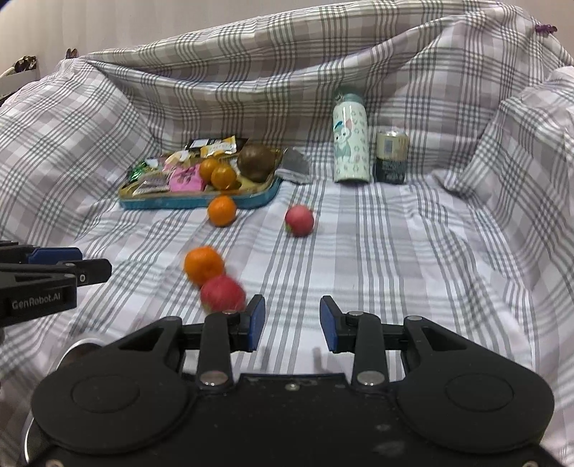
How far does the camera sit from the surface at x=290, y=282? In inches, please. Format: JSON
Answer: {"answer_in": 10.8}
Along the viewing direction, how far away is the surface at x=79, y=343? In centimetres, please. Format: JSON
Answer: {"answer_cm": 18.7}
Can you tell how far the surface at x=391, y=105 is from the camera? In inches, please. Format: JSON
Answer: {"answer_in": 17.3}
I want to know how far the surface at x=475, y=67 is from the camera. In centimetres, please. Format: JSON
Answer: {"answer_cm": 30.8}
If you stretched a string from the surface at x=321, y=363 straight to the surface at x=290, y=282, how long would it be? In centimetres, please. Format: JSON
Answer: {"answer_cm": 9.6}
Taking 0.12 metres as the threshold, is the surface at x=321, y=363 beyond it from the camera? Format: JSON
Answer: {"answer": true}
